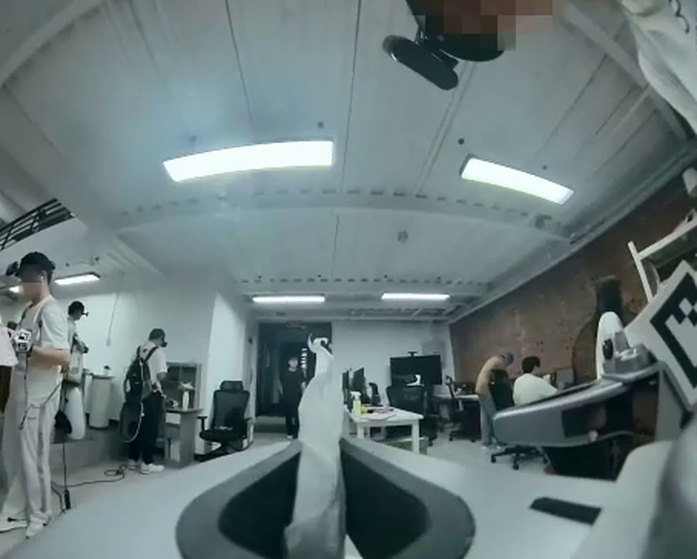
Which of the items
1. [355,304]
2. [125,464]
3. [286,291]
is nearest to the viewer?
[125,464]

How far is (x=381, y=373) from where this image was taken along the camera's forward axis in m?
4.430

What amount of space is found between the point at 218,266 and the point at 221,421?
7.261 ft

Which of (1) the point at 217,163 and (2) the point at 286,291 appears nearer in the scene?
(1) the point at 217,163

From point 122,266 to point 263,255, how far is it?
8.047ft

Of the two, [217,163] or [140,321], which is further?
[140,321]

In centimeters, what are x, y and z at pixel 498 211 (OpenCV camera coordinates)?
(169.6, -81.1, 246.2)

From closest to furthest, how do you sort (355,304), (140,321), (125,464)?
1. (125,464)
2. (140,321)
3. (355,304)

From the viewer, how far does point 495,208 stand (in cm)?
247.2

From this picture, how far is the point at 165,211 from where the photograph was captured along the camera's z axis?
6.556 feet

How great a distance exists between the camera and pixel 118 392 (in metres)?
1.942

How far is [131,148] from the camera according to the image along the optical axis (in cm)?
135.6

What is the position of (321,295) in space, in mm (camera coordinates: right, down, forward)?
(-416, 248, 3587)

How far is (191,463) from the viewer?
1.757 meters

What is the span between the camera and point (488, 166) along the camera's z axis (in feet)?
5.074

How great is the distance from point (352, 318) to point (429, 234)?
2.529m

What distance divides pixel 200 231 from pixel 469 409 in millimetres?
5015

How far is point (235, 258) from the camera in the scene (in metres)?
3.117

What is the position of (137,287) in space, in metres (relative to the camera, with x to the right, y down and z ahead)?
(-3.249, 0.005, 2.735)

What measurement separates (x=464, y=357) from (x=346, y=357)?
2567mm

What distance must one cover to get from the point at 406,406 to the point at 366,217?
238.5 cm

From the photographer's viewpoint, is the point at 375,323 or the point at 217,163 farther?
the point at 375,323

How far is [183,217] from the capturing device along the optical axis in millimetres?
1979
